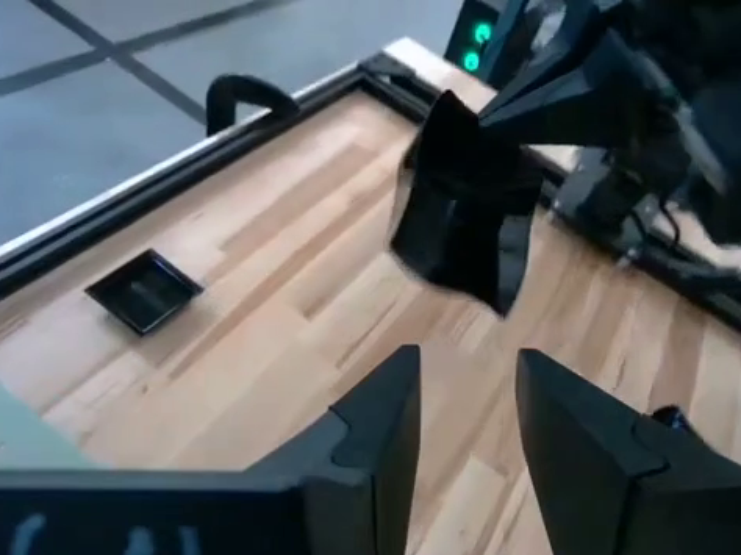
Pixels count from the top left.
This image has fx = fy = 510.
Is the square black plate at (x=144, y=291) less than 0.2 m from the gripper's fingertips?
No

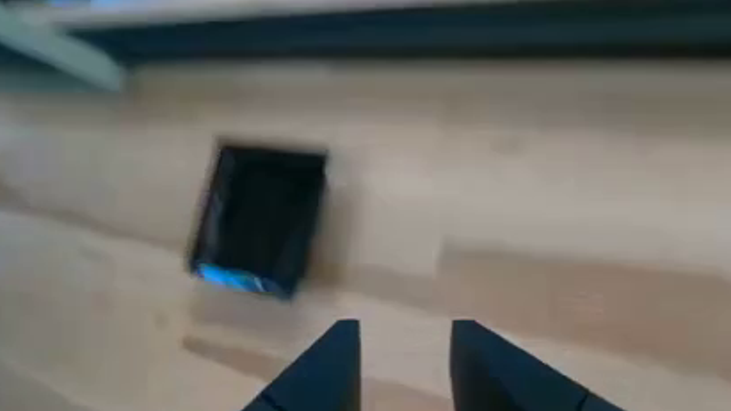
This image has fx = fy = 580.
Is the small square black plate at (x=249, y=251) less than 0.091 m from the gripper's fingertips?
No

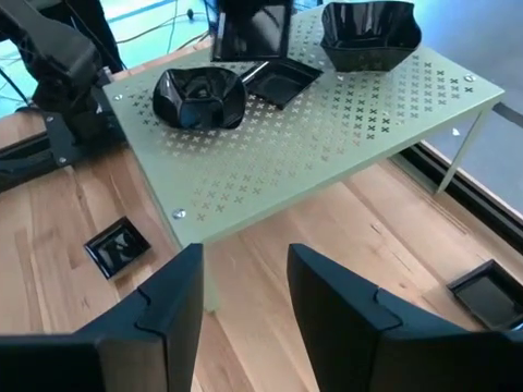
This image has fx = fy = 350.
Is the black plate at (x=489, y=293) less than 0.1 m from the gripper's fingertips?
No

